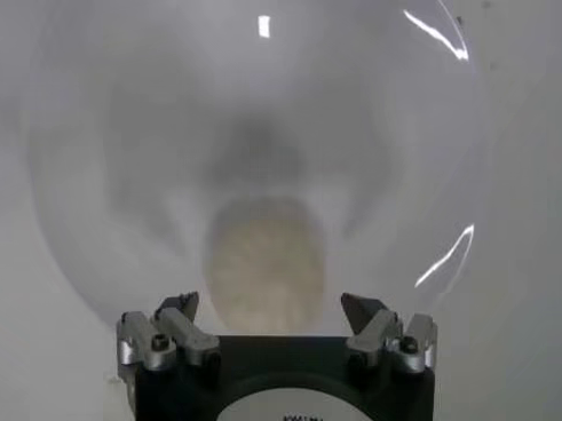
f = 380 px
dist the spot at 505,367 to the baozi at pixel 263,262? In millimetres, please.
221
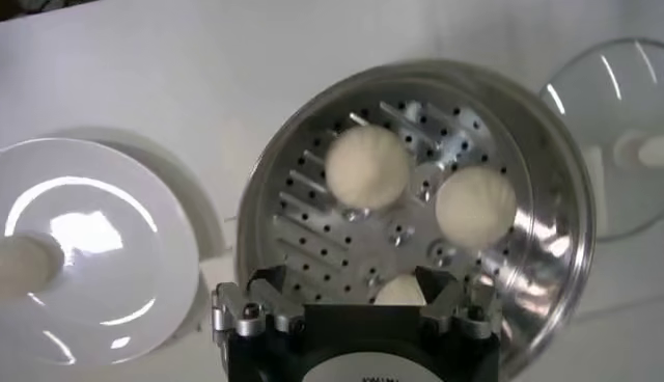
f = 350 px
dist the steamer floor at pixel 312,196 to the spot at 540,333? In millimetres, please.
233
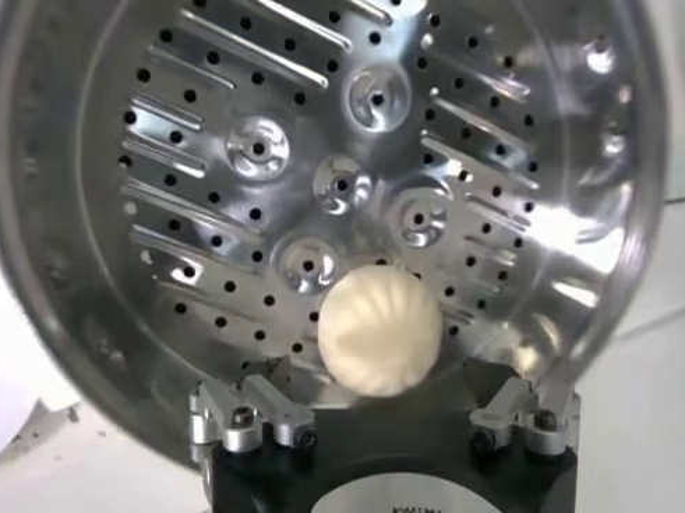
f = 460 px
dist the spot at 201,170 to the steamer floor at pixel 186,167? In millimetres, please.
8
